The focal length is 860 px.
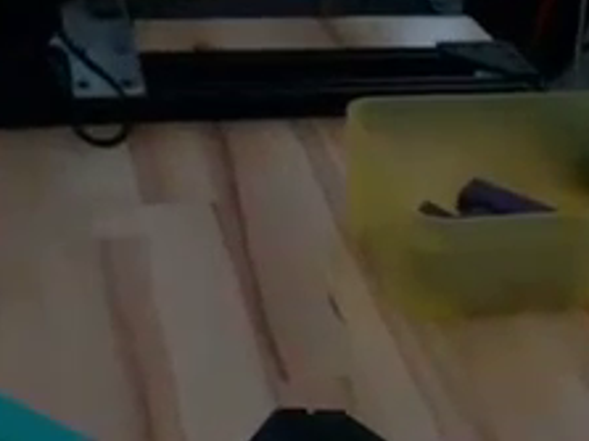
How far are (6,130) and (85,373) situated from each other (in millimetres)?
241

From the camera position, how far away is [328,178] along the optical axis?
0.562 m

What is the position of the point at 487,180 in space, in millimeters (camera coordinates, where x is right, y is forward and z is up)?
(120, 555, 24)

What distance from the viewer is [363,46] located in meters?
0.714

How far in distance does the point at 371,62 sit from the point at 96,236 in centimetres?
29.7

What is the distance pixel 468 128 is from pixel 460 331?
0.146 metres

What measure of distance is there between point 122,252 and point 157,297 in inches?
1.68

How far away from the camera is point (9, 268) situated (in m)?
0.448

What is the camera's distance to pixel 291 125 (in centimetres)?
61.6

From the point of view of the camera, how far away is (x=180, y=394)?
38.6 centimetres

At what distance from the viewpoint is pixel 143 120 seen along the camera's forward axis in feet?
1.959

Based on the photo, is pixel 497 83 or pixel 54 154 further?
pixel 497 83

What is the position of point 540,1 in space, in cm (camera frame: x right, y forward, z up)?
(74.8, 277.6, 66.8)

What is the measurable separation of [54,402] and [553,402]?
233 mm

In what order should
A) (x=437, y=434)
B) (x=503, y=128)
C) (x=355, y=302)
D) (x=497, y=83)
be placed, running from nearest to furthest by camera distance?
1. (x=437, y=434)
2. (x=355, y=302)
3. (x=503, y=128)
4. (x=497, y=83)

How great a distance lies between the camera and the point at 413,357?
425mm

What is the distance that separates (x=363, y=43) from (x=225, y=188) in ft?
0.828

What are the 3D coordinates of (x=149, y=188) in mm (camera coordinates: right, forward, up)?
(-91, 527, 19)

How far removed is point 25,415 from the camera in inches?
13.54

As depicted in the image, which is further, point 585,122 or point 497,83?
point 497,83

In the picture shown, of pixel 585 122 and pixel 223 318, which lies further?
pixel 585 122

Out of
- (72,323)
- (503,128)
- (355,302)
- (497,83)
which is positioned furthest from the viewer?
(497,83)

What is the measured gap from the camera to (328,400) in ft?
1.291
